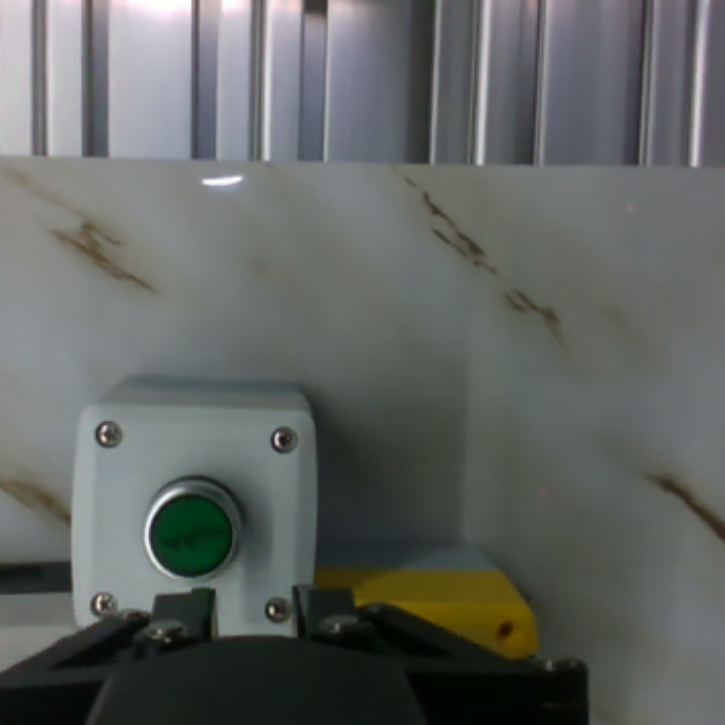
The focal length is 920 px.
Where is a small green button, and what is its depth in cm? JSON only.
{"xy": [190, 530], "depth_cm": 26.3}
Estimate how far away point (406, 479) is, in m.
0.347
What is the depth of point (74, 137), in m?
0.338
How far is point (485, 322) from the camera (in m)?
0.343
